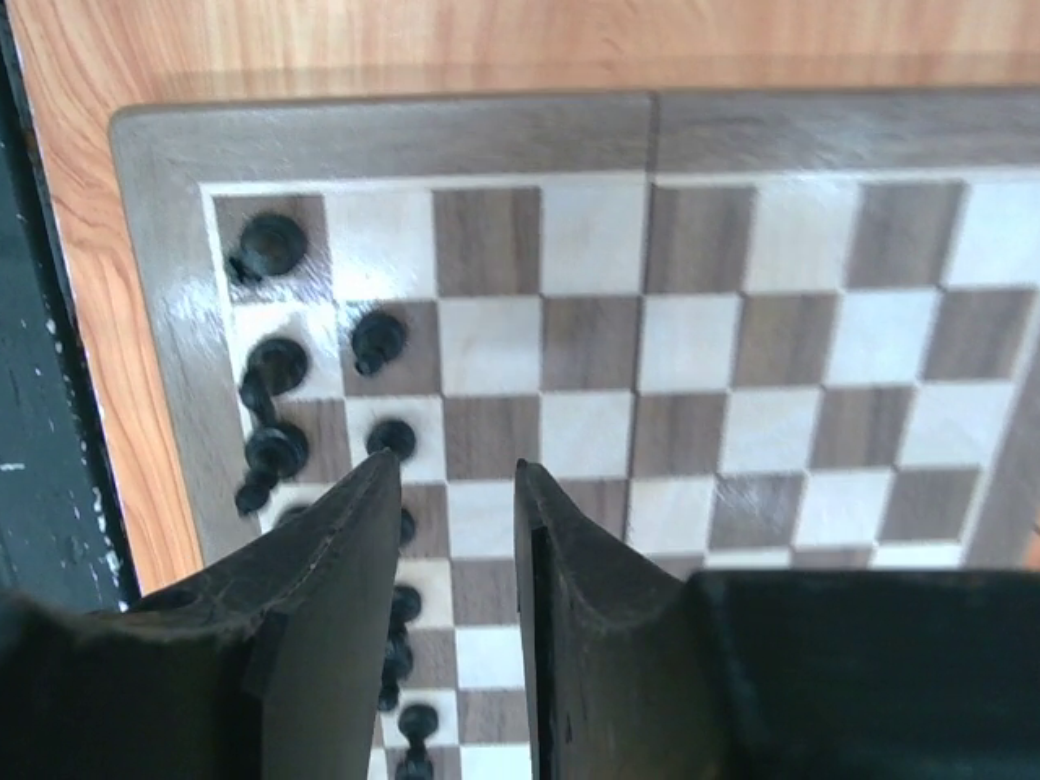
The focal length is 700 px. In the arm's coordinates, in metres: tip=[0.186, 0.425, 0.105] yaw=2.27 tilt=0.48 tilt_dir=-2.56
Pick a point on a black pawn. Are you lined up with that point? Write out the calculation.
Black pawn: at (381, 333)
Spot straight below the gripper: (451, 362)
Error right in the picture ≈ -0.020 m
Error up in the picture ≈ 0.010 m
Picture right, in the arm's axes = (cos(yaw), sin(yaw)) = (cos(2.27), sin(2.27)) = (-0.644, 0.765)
Picture up, in the arm's axes = (-sin(yaw), cos(yaw)) = (-0.765, -0.644)
Move = error right × picture right + error up × picture up = -0.020 × (-0.644, 0.765) + 0.010 × (-0.765, -0.644) = (0.005, -0.022) m
Target = tip + move = (0.186, 0.425) + (0.005, -0.022) = (0.191, 0.403) m
Distance to move = √(0.005² + (-0.022)²) = 0.023 m
Lined up (within 0.02 m)? 0.023 ≥ 0.02, so no
